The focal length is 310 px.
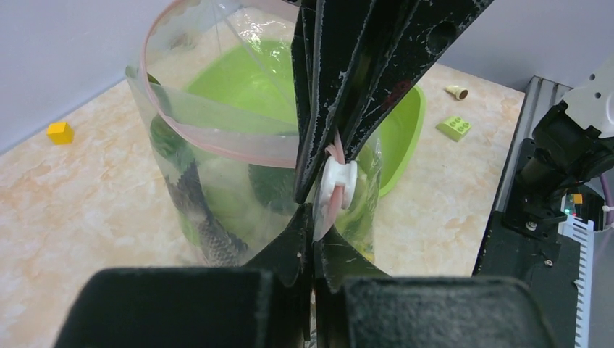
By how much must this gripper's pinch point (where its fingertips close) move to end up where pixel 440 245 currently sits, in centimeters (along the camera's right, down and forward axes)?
(17.6, 7.8, 27.8)

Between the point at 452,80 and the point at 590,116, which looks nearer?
the point at 590,116

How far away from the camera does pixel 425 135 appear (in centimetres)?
55.3

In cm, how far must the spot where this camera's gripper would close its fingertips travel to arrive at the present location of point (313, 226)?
3.5

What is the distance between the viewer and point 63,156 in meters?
0.501

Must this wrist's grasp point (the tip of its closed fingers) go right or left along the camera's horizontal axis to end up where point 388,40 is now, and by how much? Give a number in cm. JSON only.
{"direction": "right", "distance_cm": 2.3}

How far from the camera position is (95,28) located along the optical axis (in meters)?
0.566

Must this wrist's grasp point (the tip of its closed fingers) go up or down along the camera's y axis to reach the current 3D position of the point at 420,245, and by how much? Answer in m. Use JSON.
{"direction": "down", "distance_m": 0.078}

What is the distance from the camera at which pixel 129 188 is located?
1.537 ft

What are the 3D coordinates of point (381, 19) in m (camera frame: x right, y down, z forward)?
(0.021, -0.046, 0.092)

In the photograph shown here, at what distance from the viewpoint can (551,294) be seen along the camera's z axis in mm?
382

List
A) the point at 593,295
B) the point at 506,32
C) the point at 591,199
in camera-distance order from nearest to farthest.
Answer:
the point at 593,295 < the point at 591,199 < the point at 506,32

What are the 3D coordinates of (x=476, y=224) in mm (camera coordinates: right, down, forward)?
(238, 72, 449)

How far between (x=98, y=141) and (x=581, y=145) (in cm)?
69.8

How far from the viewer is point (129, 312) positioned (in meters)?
0.031

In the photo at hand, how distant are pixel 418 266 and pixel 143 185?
41.3cm

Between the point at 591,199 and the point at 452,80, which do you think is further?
the point at 452,80

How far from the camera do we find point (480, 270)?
1.327 ft

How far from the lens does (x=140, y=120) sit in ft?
1.823

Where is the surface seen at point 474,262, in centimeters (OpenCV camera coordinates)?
(21.6, 11.8, 41.3)

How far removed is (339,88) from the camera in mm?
101

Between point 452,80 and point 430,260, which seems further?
point 452,80

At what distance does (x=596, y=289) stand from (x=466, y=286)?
515mm

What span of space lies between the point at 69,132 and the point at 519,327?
652 mm

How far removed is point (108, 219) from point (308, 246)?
44.3 centimetres

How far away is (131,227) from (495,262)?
1.625ft

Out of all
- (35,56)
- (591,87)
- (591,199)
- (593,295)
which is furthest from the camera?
(35,56)
